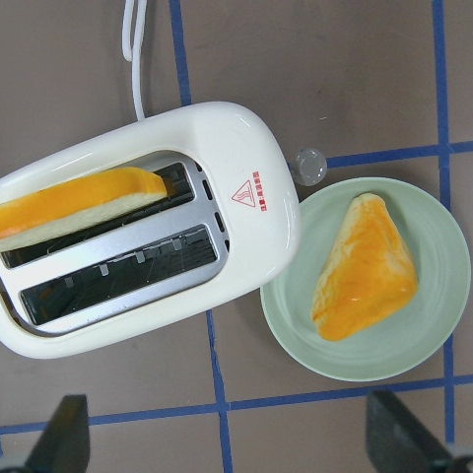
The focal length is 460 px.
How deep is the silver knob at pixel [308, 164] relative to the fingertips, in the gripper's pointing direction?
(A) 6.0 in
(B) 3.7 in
A

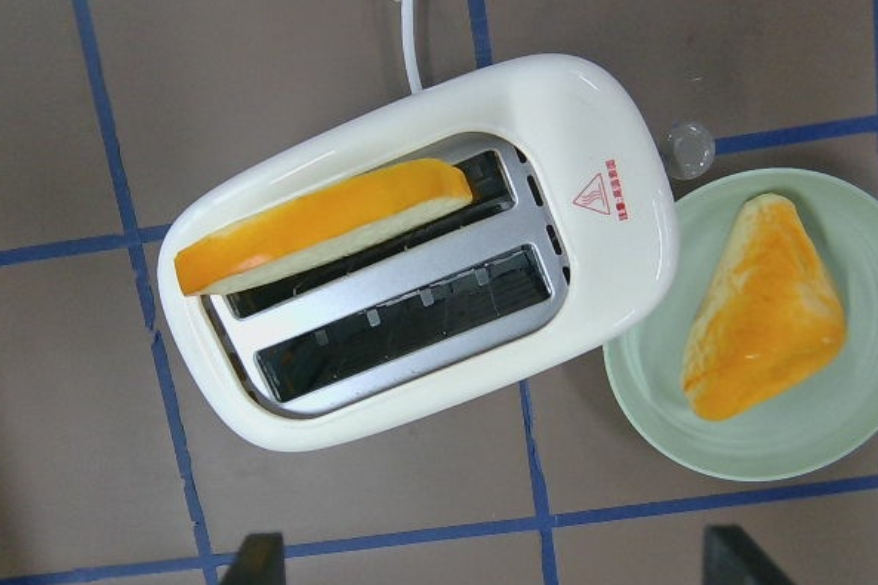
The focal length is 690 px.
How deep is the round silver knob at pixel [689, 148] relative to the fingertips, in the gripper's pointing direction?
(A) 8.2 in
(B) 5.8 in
B

